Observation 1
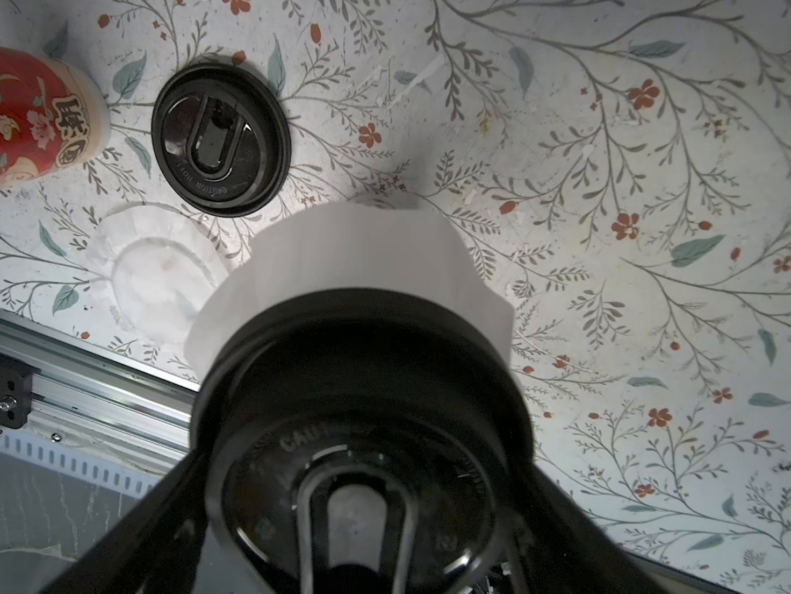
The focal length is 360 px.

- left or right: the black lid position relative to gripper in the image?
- Left.
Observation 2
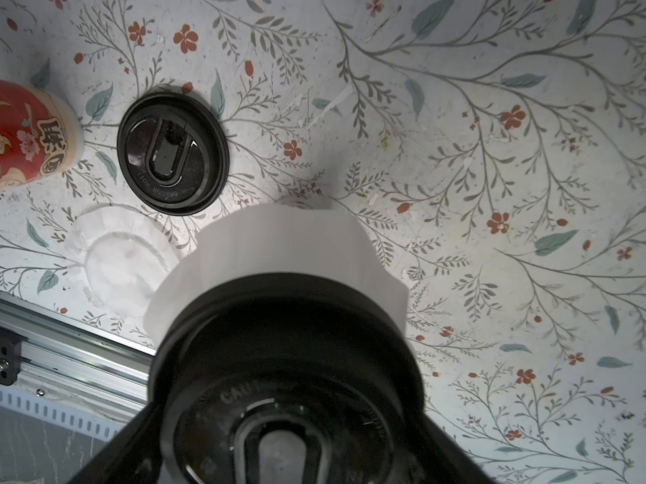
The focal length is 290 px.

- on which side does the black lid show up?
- Left.
